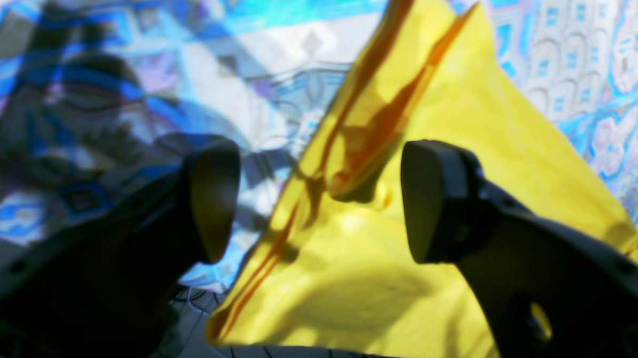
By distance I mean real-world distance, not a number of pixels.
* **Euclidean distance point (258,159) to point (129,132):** 44mm
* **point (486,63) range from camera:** 149mm
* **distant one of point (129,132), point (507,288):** Point (129,132)
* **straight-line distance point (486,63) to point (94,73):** 169mm
